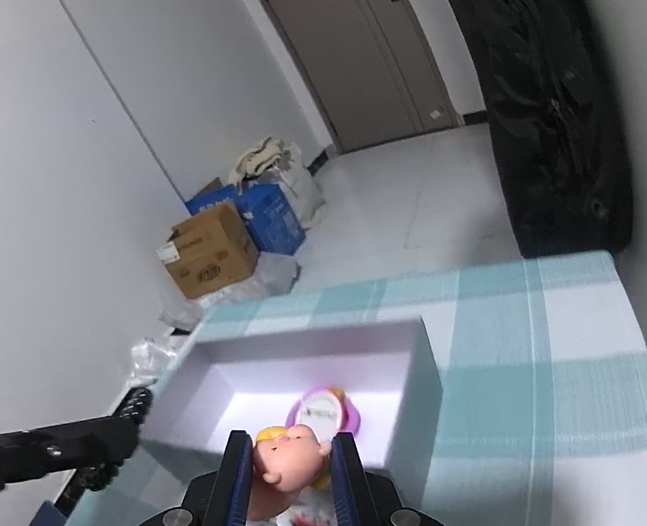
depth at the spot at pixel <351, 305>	366 mm
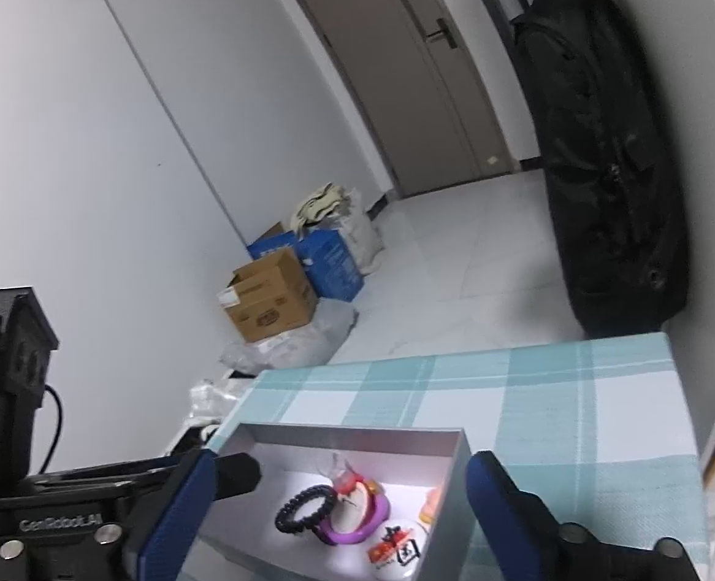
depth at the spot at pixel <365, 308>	1433 mm
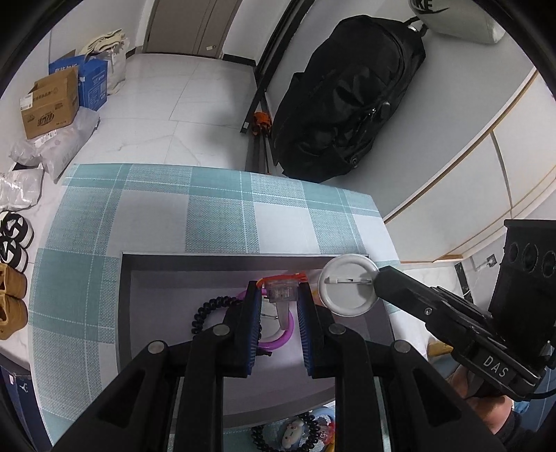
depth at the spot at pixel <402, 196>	362 mm
